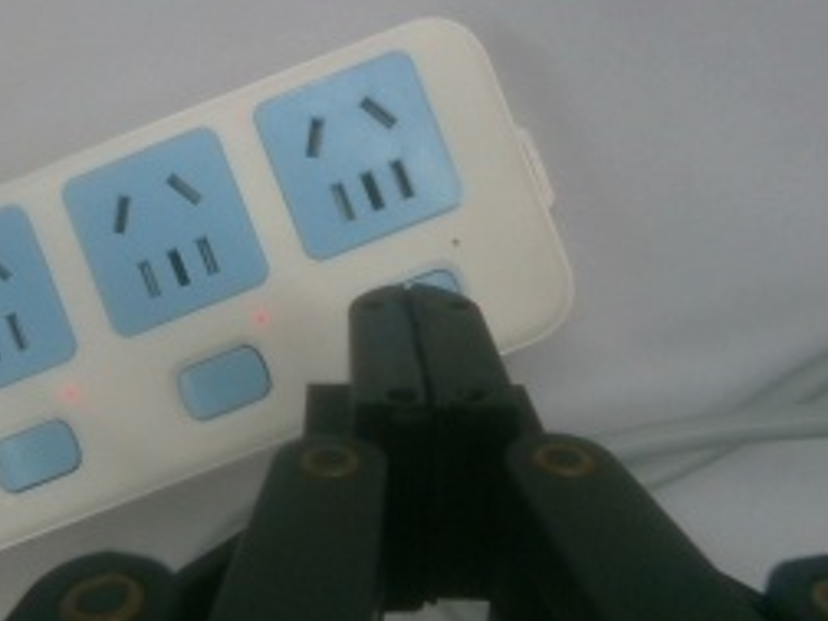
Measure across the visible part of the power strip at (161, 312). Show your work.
Physical size ≈ 6.9 cm
Opposite edges: (96, 145), (220, 460)
Size in pixels = √((220 - 96)² + (460 - 145)²) = 339 px
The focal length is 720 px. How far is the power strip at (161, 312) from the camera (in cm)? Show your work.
Depth = focal length × physical size / size in pixels = 720 × 6.9 / 339 = 14.7 cm
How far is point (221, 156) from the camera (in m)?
0.14
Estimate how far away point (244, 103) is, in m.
0.14
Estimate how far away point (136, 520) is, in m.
0.17
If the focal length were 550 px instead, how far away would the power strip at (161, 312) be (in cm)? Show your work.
Depth = focal length × physical size / size in pixels = 550 × 6.9 / 339 = 11.2 cm
